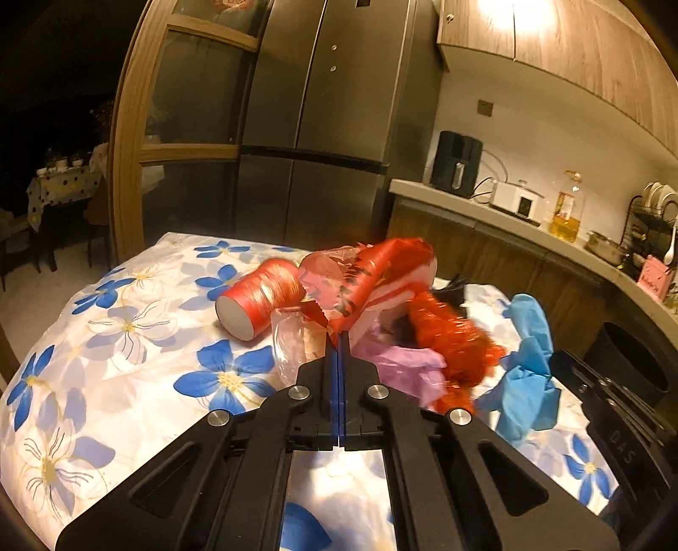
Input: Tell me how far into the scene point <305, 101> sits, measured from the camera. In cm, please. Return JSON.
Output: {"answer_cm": 83.2}
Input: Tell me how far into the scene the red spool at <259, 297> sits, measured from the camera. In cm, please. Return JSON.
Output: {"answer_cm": 23.3}
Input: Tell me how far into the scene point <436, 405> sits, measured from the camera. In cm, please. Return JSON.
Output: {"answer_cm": 19.2}
